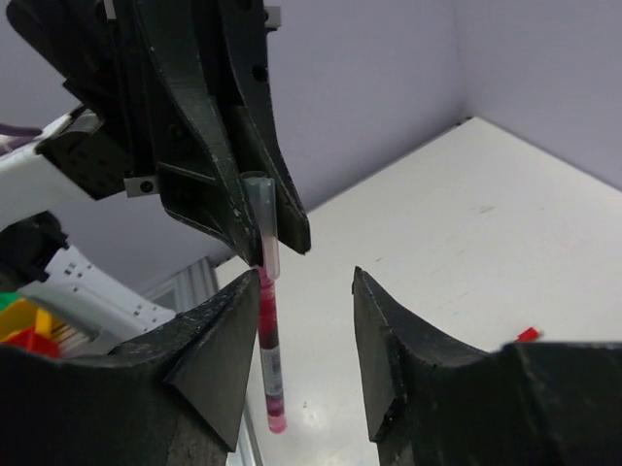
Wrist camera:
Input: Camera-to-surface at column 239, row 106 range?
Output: Around 155 millimetres.
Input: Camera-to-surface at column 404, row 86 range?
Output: Around 835 millimetres.
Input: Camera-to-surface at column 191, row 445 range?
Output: Around 77 millimetres.
